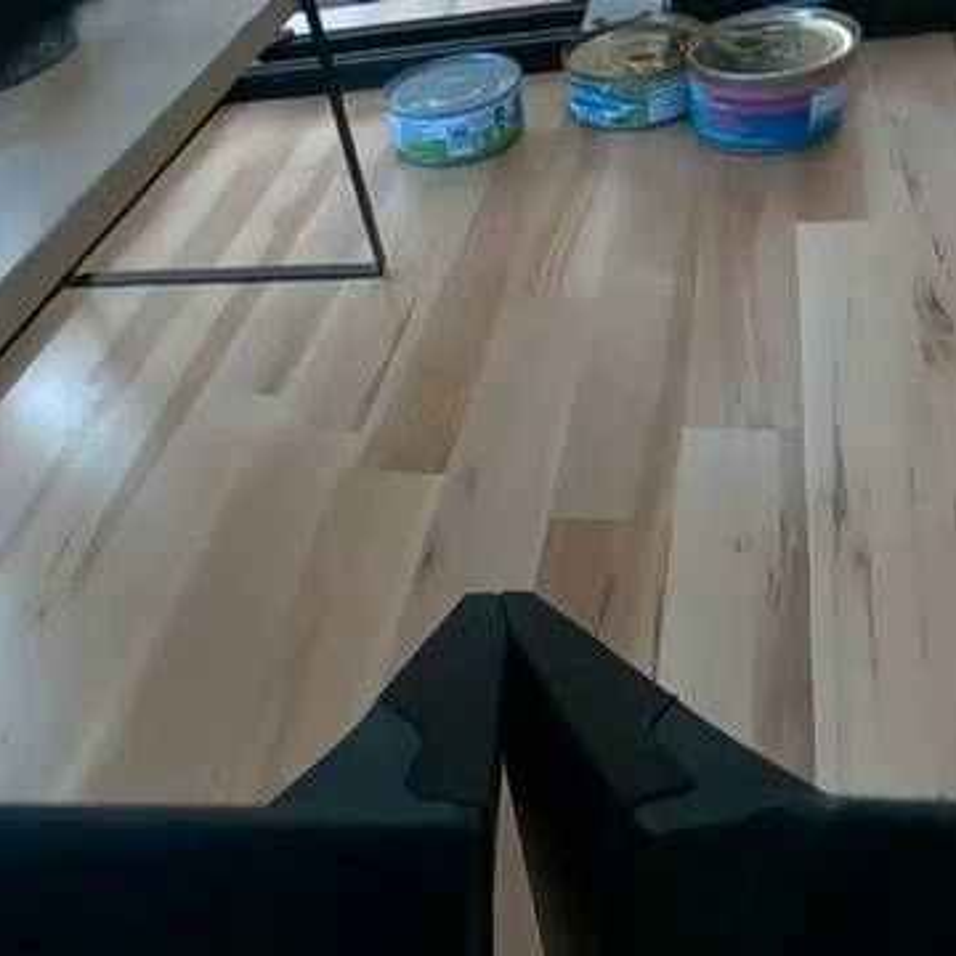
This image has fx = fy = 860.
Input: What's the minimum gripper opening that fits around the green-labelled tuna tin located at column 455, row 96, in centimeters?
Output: 7.9 cm
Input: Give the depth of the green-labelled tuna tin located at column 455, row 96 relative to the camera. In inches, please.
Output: 20.0 in
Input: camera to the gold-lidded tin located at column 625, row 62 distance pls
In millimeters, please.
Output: 497 mm
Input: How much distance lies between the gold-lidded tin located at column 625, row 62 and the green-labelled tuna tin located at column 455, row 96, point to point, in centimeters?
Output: 10.0 cm
